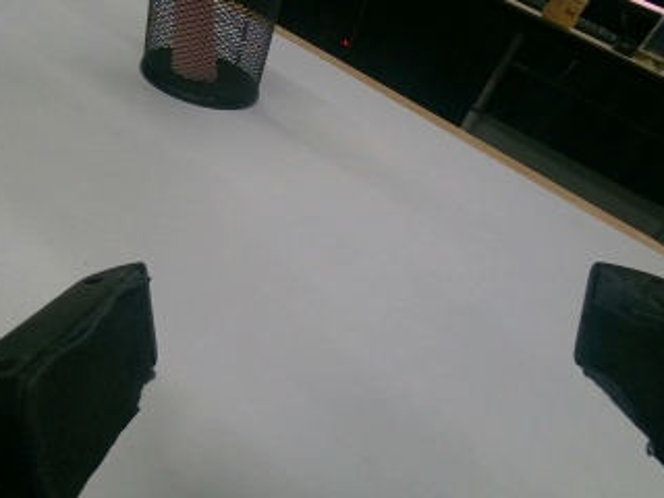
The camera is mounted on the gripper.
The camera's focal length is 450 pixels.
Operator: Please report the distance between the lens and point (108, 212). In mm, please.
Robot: about 194 mm
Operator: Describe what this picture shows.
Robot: Two dark gripper fingers reach over a pale tabletop, with a black mesh holder containing a reddish object near the table's far edge.
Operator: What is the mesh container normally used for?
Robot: Holding pens and other small items
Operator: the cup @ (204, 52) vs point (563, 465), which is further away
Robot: the cup @ (204, 52)
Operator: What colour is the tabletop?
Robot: White or light grey
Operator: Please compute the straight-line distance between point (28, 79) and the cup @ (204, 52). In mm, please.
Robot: about 100 mm
